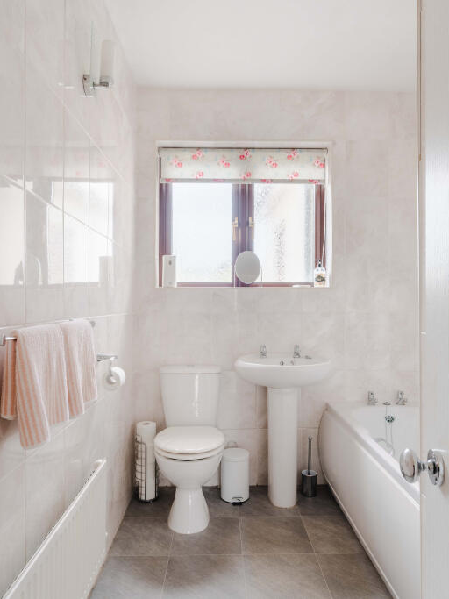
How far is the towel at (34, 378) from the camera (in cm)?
94.9
